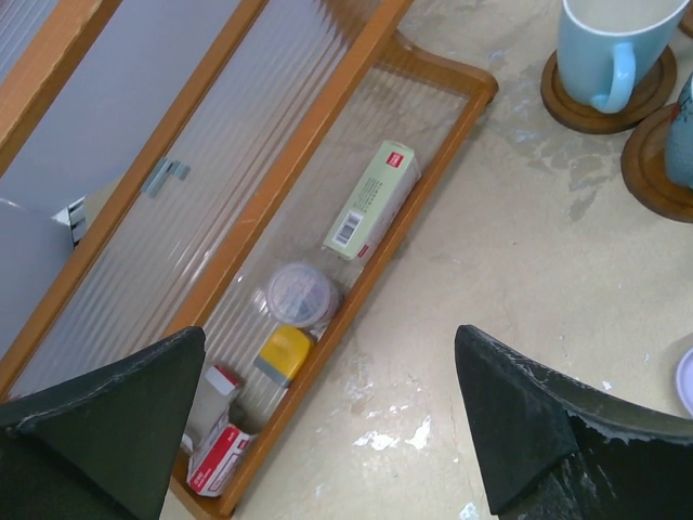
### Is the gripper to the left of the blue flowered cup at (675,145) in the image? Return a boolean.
True

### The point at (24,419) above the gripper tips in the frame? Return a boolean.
False

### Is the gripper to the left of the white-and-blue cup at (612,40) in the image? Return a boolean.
True

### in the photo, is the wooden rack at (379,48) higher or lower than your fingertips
Higher

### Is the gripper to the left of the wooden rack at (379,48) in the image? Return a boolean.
True

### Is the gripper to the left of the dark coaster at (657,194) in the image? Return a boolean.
True

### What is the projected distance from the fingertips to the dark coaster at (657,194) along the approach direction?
192 mm

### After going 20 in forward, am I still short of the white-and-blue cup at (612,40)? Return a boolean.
False

